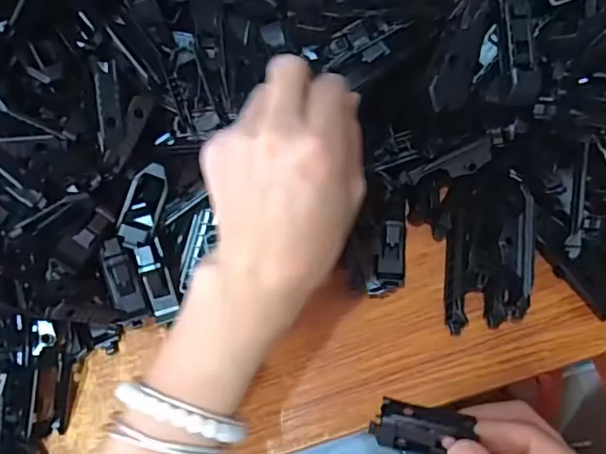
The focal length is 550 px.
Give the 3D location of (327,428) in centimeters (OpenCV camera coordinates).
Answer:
(1.4, 11.7, 32.3)

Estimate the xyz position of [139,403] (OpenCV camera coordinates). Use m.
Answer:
(-0.072, 0.078, 0.242)

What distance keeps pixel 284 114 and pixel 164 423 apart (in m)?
0.143

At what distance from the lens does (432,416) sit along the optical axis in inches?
10.66

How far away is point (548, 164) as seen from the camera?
1.150 ft

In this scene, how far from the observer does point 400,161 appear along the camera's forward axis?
13.81 inches

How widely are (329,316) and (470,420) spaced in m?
0.109

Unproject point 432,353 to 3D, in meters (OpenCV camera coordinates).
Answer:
(0.080, 0.078, 0.342)

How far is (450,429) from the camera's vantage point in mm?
269

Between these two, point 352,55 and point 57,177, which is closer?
point 57,177

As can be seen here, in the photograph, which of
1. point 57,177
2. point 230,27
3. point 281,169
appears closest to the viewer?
point 281,169

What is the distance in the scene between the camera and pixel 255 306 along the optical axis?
0.831 ft

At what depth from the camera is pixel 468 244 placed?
13.59 inches

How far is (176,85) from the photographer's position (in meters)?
0.318

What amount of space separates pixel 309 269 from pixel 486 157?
0.160 m

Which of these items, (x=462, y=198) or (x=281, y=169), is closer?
(x=281, y=169)

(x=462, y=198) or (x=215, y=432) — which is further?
(x=462, y=198)

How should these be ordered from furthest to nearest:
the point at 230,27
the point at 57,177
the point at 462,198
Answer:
the point at 462,198
the point at 230,27
the point at 57,177

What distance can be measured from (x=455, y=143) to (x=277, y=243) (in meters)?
0.159

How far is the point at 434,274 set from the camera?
0.358 m

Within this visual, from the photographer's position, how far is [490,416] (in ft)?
0.905

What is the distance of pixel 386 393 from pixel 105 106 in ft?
0.750

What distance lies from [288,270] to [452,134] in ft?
0.525
